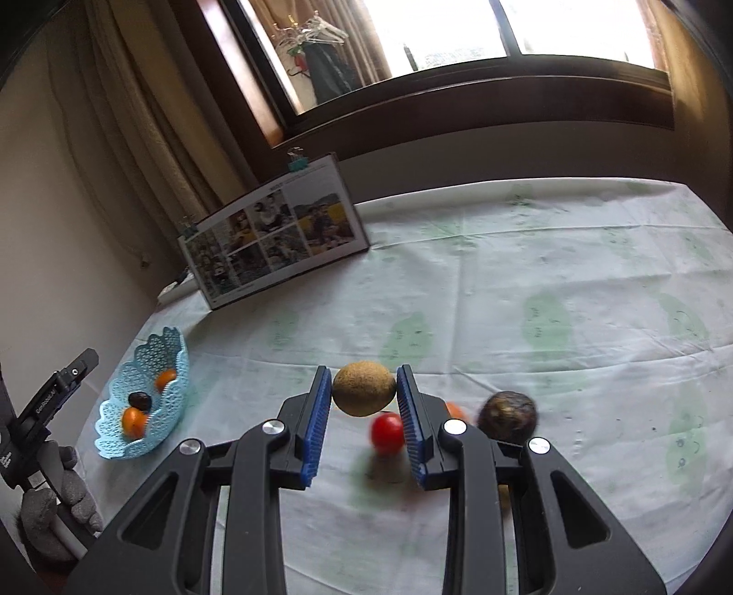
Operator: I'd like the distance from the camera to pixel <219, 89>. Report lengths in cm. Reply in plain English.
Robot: Pixel <219, 89> appears at a camera distance of 58.9 cm.
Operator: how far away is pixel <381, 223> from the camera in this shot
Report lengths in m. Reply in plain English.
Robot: The z-distance from the camera to pixel <381, 223> is 0.421 m.
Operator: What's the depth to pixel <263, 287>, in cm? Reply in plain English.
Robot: Seen from the camera, pixel <263, 287> lies at a depth of 41.7 cm.
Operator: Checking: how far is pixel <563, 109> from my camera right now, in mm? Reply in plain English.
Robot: Measured from the camera, pixel <563, 109> is 403 mm away.
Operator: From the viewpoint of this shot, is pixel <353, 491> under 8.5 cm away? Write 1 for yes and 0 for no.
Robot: 0
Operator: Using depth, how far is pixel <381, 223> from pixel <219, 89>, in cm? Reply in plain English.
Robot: In the real scene, pixel <381, 223> and pixel <219, 89> are separated by 72.3 cm, point to point.
